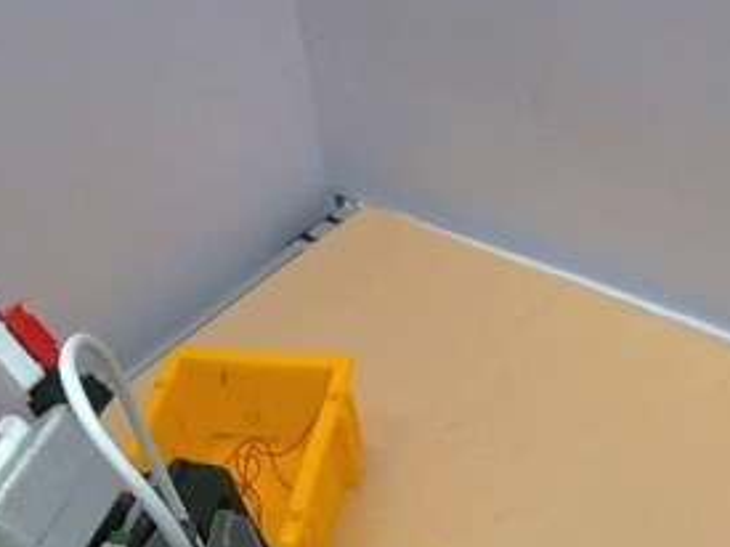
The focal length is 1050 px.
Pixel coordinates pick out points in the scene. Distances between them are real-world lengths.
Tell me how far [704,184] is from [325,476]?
28.8 cm

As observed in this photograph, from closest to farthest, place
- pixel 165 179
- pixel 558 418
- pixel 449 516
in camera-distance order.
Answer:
pixel 449 516
pixel 558 418
pixel 165 179

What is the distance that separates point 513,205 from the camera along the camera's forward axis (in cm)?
78.6

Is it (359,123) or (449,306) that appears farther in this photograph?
(359,123)

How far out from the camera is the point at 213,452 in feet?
2.173

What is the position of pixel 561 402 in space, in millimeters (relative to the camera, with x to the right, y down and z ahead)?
(123, 83, 678)

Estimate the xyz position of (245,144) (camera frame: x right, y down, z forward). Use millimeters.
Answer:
(-95, -99, 834)

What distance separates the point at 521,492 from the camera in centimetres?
62.0

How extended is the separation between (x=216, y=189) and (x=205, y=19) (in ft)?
0.425

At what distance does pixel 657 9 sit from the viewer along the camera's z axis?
622 mm

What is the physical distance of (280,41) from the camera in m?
0.827

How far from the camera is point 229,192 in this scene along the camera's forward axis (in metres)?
0.838

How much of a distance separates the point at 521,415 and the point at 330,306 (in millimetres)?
180

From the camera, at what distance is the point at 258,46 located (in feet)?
2.667

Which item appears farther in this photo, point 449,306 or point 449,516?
point 449,306

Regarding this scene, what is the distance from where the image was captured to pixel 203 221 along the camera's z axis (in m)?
0.824

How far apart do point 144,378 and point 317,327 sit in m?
0.133

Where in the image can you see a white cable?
(102, 402)
